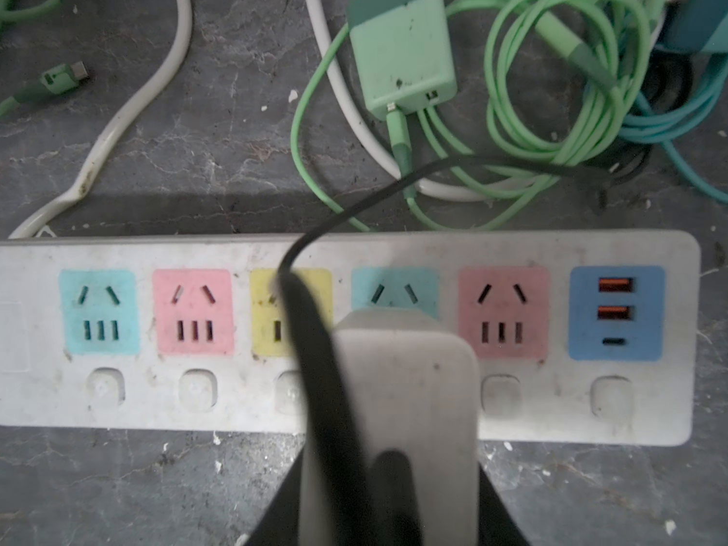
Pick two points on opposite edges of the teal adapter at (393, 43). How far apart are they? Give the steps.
Actual size: about 4.0 cm
Endpoints: (354, 52), (447, 31)
Size in pixels = sqrt((447 - 354)^2 + (52 - 31)^2) = 95 px
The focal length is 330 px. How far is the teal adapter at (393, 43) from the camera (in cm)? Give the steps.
Distance = focal length * actual size / size in pixels = 330 * 4.0 / 95 = 13.9 cm
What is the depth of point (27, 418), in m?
0.143
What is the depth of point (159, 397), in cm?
13.9
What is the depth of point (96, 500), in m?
0.174
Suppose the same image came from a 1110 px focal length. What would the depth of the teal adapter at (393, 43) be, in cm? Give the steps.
Distance = focal length * actual size / size in pixels = 1110 * 4.0 / 95 = 46.7 cm
